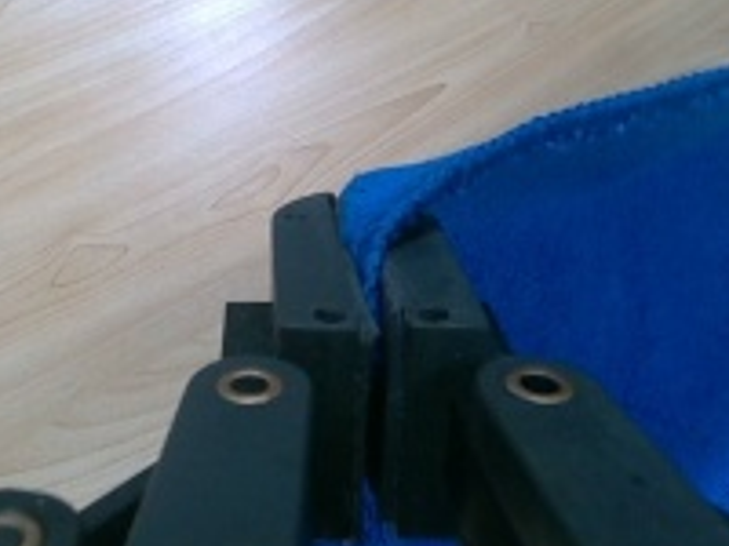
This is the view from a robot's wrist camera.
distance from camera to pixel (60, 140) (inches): 12.7
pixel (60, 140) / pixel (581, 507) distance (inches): 12.2
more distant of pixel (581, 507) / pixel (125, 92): pixel (125, 92)
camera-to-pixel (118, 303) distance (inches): 11.0
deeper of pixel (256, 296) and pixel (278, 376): pixel (256, 296)
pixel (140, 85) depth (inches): 13.8
